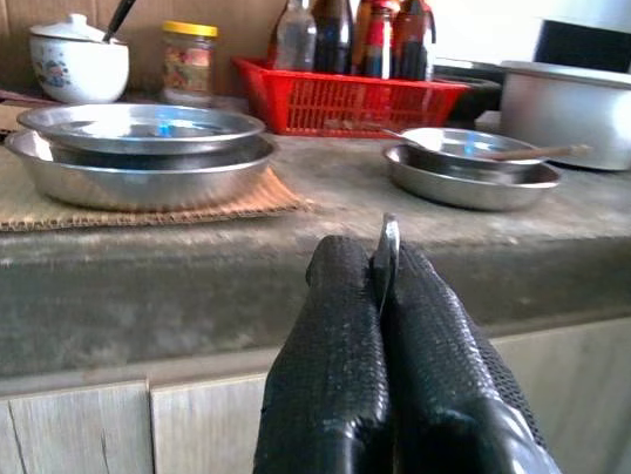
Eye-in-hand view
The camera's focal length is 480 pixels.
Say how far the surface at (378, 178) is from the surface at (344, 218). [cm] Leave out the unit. 13.1
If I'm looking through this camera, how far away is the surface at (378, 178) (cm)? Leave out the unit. 47.1
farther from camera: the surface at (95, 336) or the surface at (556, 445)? surface at (556, 445)
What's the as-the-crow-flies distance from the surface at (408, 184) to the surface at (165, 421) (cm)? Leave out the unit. 27.1
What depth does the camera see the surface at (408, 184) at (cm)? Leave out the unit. 42.8
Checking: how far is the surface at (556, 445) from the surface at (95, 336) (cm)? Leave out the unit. 45.9
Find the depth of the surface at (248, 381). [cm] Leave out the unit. 32.9
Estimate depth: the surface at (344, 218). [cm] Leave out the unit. 35.5
